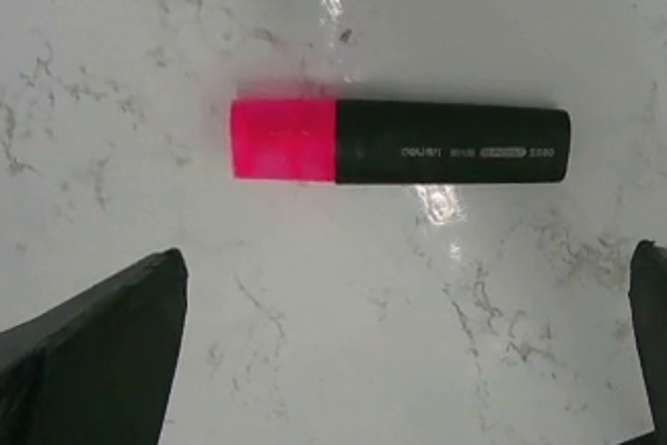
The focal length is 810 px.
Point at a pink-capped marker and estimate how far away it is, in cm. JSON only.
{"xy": [402, 143], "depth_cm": 24.7}
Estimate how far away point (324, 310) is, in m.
0.287
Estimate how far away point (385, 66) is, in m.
0.255
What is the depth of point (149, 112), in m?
0.259
